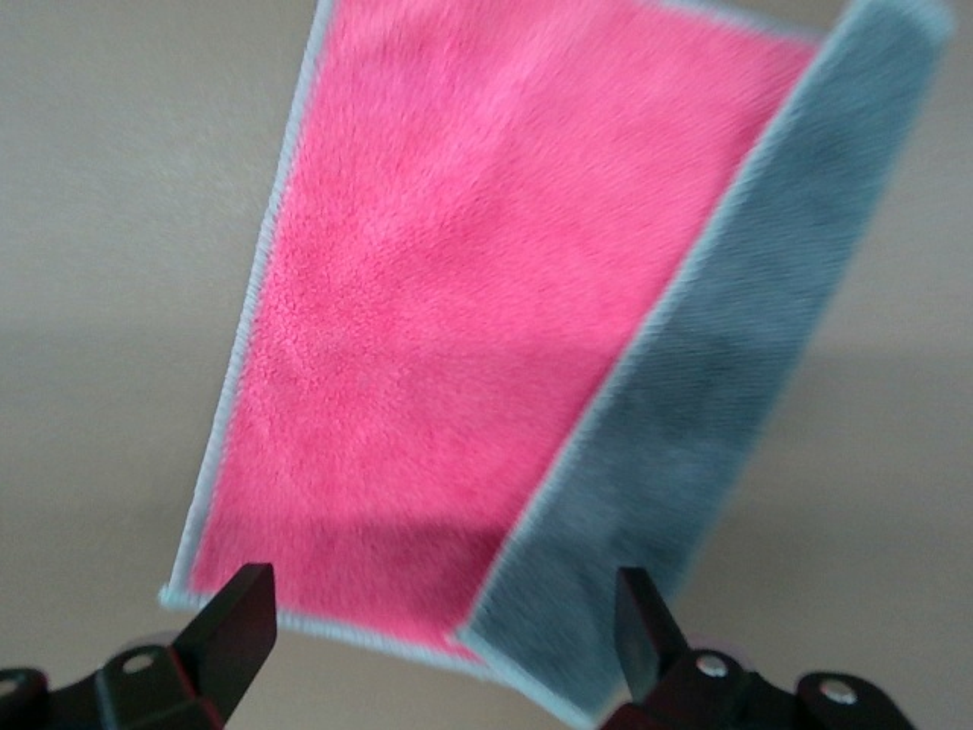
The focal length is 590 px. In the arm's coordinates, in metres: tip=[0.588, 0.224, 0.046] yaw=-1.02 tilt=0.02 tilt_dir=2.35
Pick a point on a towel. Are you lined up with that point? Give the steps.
Towel: pixel (487, 304)
Spot straight below the gripper: (461, 519)
Error right in the picture: about 0.009 m
Error up in the picture: about 0.076 m
Picture right, in the arm's axes = (cos(yaw), sin(yaw)) = (cos(-1.02), sin(-1.02)) = (0.523, -0.852)
Picture up, in the arm's axes = (-sin(yaw), cos(yaw)) = (0.852, 0.523)
Move = error right * picture right + error up * picture up = 0.009 * (0.523, -0.852) + 0.076 * (0.852, 0.523) = (0.069, 0.032) m
Target = tip + move = (0.588, 0.224) + (0.069, 0.032) = (0.657, 0.256) m
Distance to move = sqrt(0.069^2 + 0.032^2) = 0.076 m
Lined up (within 0.02 m)? 0.076 >= 0.02, so no
